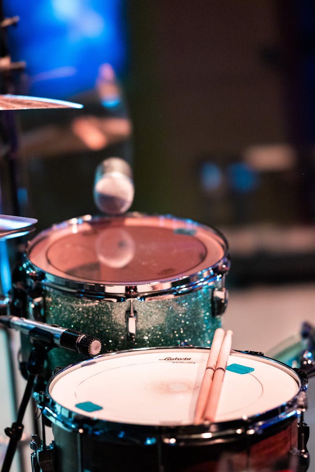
How far does the microphone seen at (x=113, y=186) lie from the point of view of this shot? (in metres)
=> 1.76
So which is further, the pair of wooden drumsticks or the point at (x=179, y=248)?
=> point at (x=179, y=248)
how about the drumstick seen at (x=208, y=374), is it farther than 2.4 meters from the camera
Yes or no?
=> No.
What's the z-distance of the drum rim seen at (x=174, y=431) from the camera? (in metres)
=> 1.14
I want to know how far the point at (x=289, y=377) is from the camera. (in metres)
=> 1.29
In this picture, how far from the camera is the point at (x=117, y=229)? (in metres)
=> 1.81
